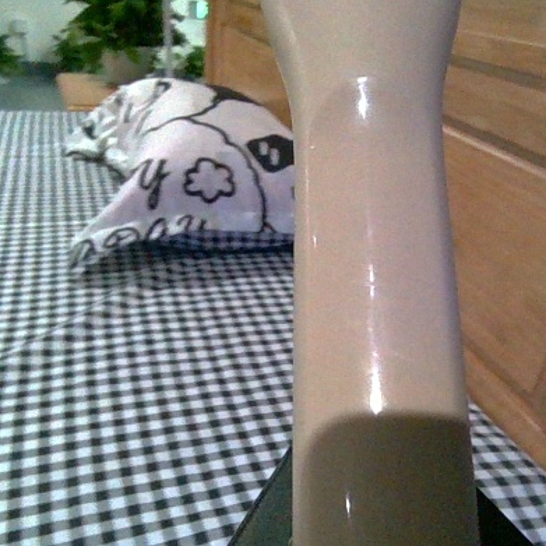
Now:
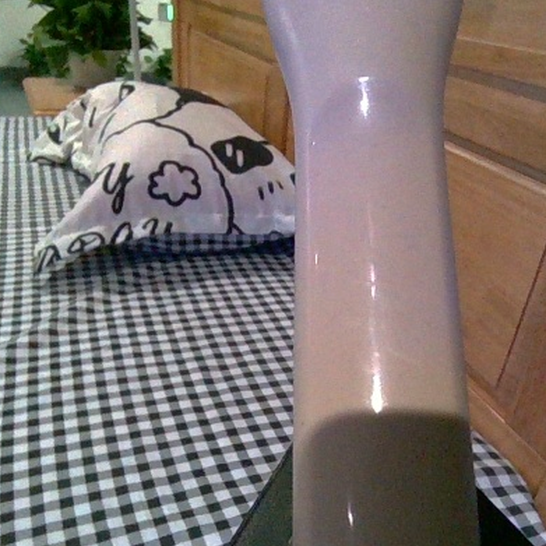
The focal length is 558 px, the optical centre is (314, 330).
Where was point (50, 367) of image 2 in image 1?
[86, 361]
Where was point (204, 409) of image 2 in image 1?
[237, 407]
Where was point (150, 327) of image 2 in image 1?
[182, 323]
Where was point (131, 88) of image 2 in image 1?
[167, 85]
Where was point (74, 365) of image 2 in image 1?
[108, 359]
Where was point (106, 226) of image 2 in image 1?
[142, 222]
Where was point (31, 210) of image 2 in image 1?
[66, 204]
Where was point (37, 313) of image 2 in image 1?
[72, 306]
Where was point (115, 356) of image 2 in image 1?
[147, 352]
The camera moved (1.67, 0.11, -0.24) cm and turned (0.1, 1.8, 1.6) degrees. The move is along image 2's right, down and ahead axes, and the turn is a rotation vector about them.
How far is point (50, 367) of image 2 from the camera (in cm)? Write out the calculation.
In image 1: (86, 361)
Lens distortion: small
Without the rotation = (86, 361) rotated by (-0.1, -1.8, -1.6) degrees = (66, 369)
Disparity in x = 66 − 50 = 16 px
Pixels from centre = 66 − 314 = -248 px
Depth = (focal length × move right − pixels from centre × move ahead) / disparity = (558 × 1.67 − (-248) × (-0.24)) / 16 = (931.86 − 59.52) / 16 = 872.34 / 16 = 54.5 cm
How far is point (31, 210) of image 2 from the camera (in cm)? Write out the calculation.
In image 1: (66, 204)
Lens distortion: small
Without the rotation = (66, 204) rotated by (-0.1, -1.8, -1.6) degrees = (41, 210)
Disparity in x = 41 − 31 = 10 px
Pixels from centre = 41 − 314 = -273 px
Depth = (focal length × move right − pixels from centre × move ahead) / disparity = (558 × 1.67 − (-273) × (-0.24)) / 10 = (931.86 − 65.52) / 10 = 866.34 / 10 = 86.6 cm
